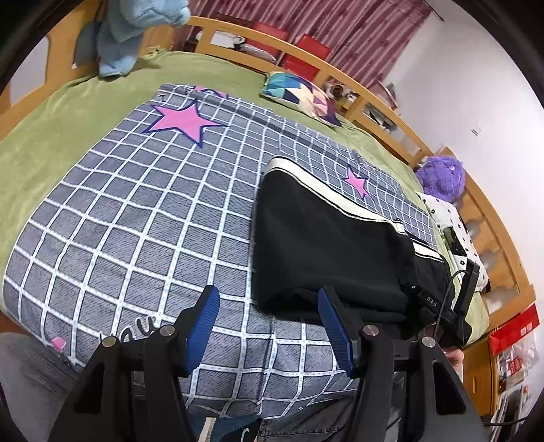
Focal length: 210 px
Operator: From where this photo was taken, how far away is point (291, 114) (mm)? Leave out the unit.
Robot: 688
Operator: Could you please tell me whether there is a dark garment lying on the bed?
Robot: Yes, a dark garment is lying on the bed.
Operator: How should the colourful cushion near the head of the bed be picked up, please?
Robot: Please grasp it gently by an edge or corner, since it looks soft and should squash easily.
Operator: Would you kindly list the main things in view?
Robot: In view are a wooden-framed bed, a checked blanket with pink stars, a black garment, a patterned pillow, a fluffy purple item, a blue-grey soft item, curtains and dark gripper fingers.
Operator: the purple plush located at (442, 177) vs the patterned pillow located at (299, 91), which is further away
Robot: purple plush
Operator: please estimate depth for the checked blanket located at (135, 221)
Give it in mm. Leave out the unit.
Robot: 209
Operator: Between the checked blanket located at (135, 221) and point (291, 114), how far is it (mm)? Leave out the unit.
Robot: 695
